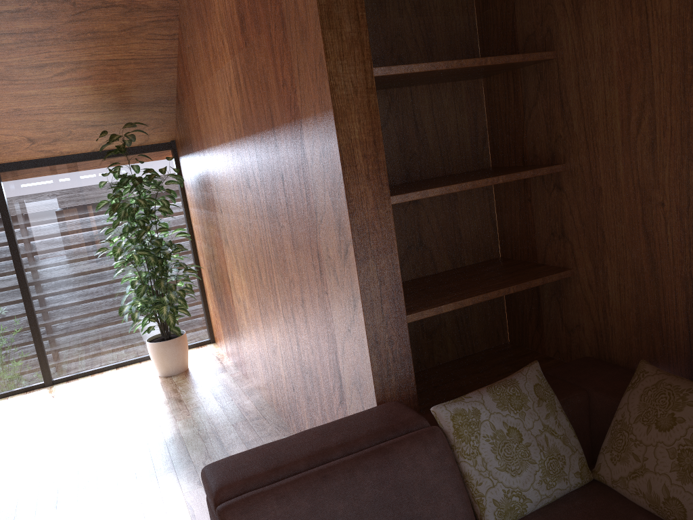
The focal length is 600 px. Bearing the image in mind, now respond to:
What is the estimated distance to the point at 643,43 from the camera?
1720 millimetres

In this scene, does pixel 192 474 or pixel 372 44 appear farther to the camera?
pixel 192 474

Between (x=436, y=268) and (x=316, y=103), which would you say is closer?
(x=316, y=103)

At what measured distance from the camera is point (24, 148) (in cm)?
390

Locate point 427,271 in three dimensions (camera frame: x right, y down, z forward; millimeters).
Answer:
(284, 31, 2395)

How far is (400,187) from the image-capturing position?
2.13 m

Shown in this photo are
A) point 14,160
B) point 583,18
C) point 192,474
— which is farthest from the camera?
point 14,160

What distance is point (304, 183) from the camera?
2.06 metres

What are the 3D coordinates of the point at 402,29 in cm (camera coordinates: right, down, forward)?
(17, -87, 223)

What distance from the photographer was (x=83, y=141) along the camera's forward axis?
4047 mm

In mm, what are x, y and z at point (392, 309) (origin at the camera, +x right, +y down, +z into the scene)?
(114, 142, 1866)

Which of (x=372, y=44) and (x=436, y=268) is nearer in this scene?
(x=372, y=44)

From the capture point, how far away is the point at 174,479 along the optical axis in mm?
2680

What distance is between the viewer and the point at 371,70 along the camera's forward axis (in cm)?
175

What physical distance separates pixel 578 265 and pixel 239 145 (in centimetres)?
155

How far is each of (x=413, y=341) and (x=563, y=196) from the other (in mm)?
797

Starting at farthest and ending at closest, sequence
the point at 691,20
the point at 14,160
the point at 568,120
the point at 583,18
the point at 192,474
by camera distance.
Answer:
the point at 14,160
the point at 192,474
the point at 568,120
the point at 583,18
the point at 691,20

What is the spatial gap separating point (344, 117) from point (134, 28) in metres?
2.18

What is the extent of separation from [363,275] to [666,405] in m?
0.88

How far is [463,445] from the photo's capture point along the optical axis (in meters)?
1.60

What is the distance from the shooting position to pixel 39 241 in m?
4.12

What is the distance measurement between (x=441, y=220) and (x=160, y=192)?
2.72 m

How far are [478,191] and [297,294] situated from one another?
2.78ft
